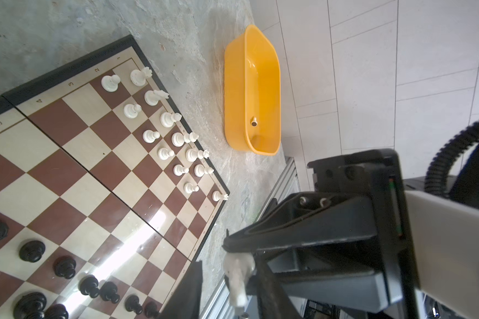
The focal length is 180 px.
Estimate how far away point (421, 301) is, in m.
0.10
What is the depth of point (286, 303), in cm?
6.4
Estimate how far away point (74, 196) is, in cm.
18.7
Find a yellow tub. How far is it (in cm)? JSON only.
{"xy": [263, 84], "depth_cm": 49.4}
